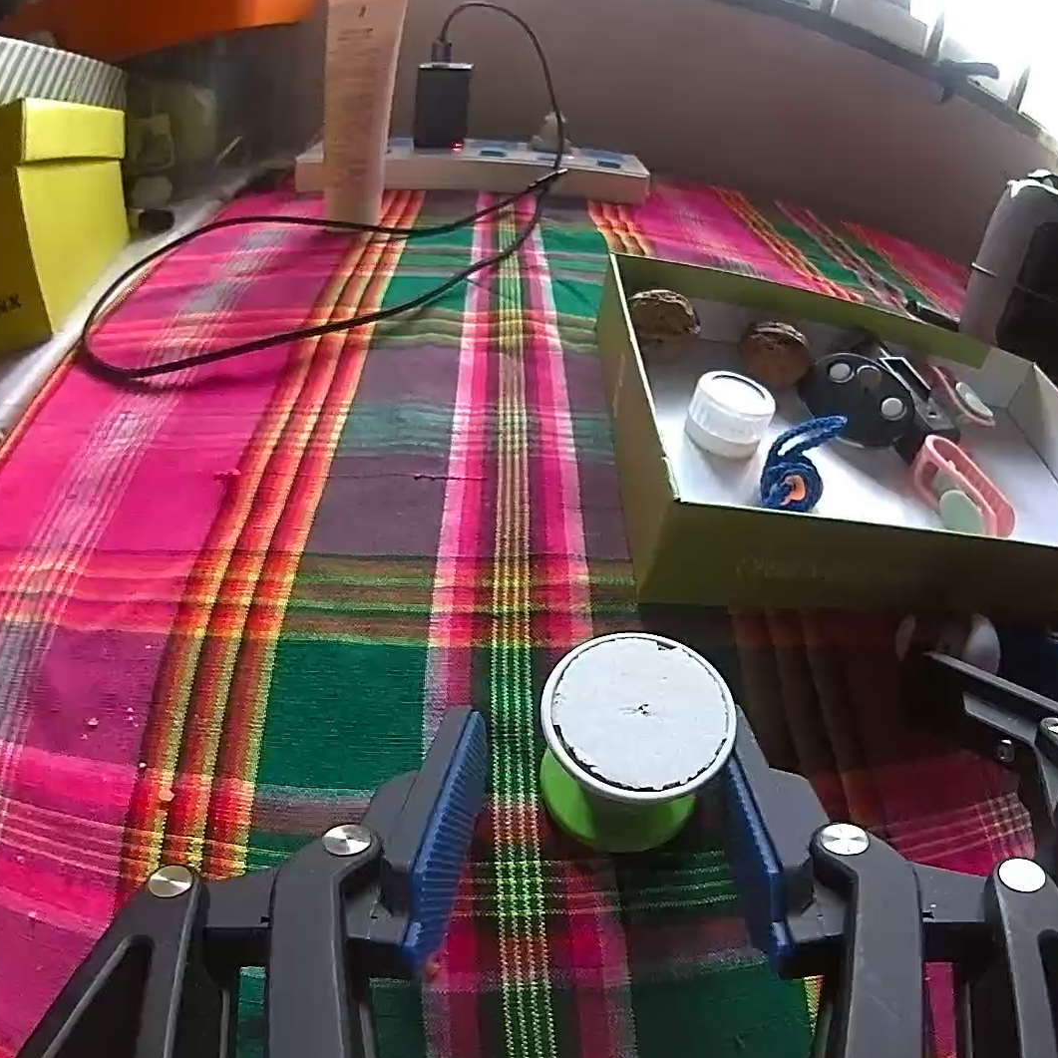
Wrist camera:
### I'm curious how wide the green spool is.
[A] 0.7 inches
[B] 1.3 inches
B

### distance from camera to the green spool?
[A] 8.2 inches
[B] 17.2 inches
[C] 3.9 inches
C

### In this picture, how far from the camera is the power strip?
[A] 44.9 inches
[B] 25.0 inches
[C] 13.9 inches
C

